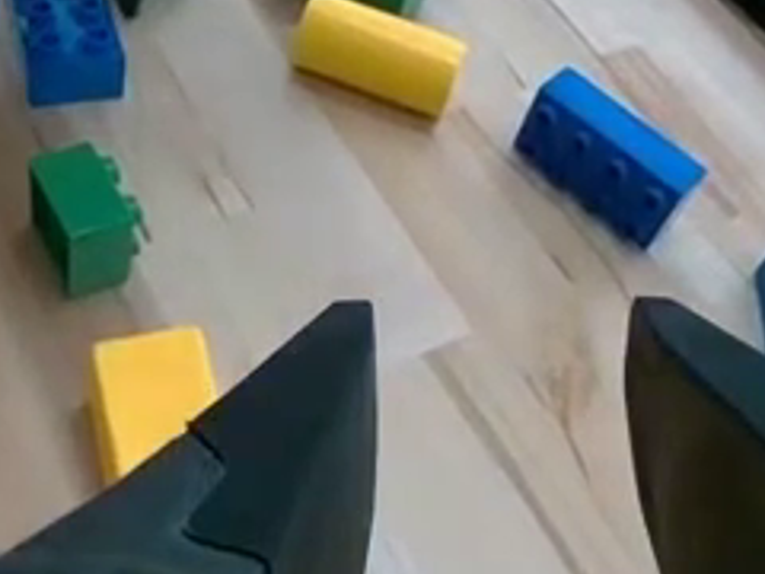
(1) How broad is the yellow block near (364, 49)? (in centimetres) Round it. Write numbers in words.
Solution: three centimetres
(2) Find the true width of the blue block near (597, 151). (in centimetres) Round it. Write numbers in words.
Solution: four centimetres
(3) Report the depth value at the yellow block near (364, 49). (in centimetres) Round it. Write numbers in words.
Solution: thirty-eight centimetres
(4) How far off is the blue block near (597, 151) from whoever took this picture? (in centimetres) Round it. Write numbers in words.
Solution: thirty-seven centimetres
